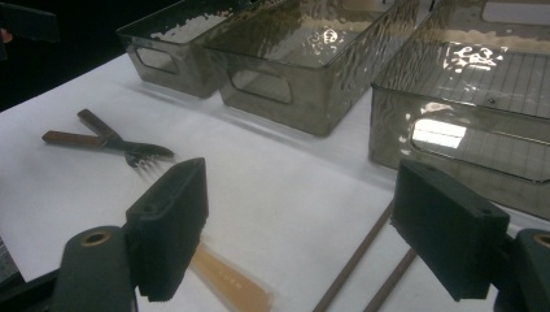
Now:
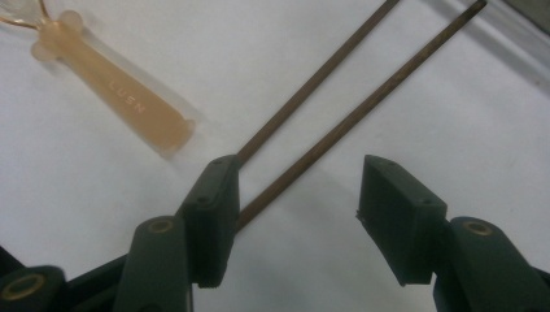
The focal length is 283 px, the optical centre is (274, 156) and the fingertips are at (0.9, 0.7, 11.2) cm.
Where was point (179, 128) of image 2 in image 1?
[262, 300]
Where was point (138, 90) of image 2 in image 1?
[236, 275]
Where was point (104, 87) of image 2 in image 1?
[215, 275]
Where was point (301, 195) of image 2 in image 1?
out of view
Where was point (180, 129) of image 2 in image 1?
[263, 301]
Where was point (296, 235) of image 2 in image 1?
out of view
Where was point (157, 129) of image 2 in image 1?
[248, 301]
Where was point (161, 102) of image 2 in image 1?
[251, 281]
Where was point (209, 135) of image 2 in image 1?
[283, 308]
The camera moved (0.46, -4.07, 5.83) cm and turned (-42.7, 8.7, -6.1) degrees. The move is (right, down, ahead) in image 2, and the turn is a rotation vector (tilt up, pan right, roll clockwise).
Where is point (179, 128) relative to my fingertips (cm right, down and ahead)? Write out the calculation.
Same point in image 1: (262, 300)
Lens distortion: small
With the camera's turn undone = (262, 300) rotated by (42.7, -8.7, 6.1) degrees = (216, 72)
Parallax in y = 72 - 128 = -56 px
Pixels from centre = 72 - 156 = -84 px
Depth = (focal length * move down - pixels from centre * move ahead) / parallax = (283 * (-4.07) - (-84) * 5.83) / (-56) = (-1151.81 - (-489.72)) / (-56) = -662.09 / (-56) = 11.8 cm
Right of the camera = (x - centre x) * depth / focal length = (179 - 274) * 11.8 / 283 = -4.0 cm
Down from the camera = (y - centre y) * depth / focal length = (128 - 156) * 11.8 / 283 = -1.2 cm
From the fingertips = (right, down, depth) - fingertips = (-4.0, -1.2, 11.8) - (0.9, 0.7, 11.2) = (-4.9, -1.9, 0.6) cm
Between the fingers? maybe
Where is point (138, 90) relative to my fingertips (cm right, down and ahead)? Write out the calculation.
Same point in image 1: (236, 275)
Lens distortion: small
With the camera's turn undone = (236, 275) rotated by (42.7, -8.7, 6.1) degrees = (189, 46)
Parallax in x = 189 - 138 = 51 px
Pixels from centre = 189 - 274 = -85 px
Depth = (focal length * move right - pixels from centre * move ahead) / parallax = (283 * 0.46 - (-85) * 5.83) / 51 = (130.18 - (-495.55)) / 51 = 625.73 / 51 = 12.3 cm
Right of the camera = (x - centre x) * depth / focal length = (138 - 274) * 12.3 / 283 = -5.9 cm
Down from the camera = (y - centre y) * depth / focal length = (90 - 156) * 12.3 / 283 = -2.9 cm
From the fingertips = (right, down, depth) - fingertips = (-5.9, -2.9, 12.3) - (0.9, 0.7, 11.2) = (-6.8, -3.6, 1.1) cm
Between the fingers? no
